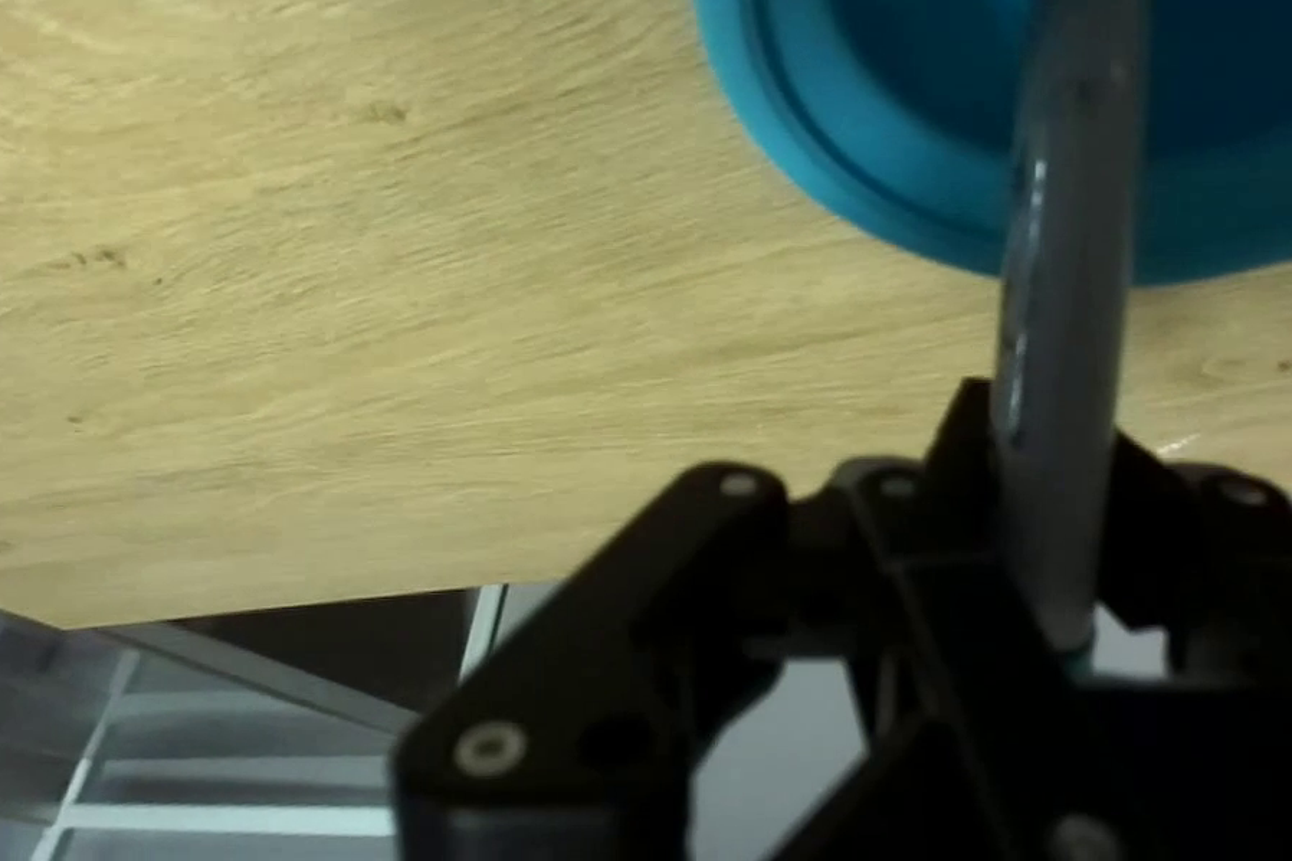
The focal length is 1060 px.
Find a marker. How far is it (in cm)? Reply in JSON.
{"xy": [1075, 185], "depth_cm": 11.5}
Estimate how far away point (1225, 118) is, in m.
0.14
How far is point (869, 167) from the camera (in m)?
0.14
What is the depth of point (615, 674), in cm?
9.4
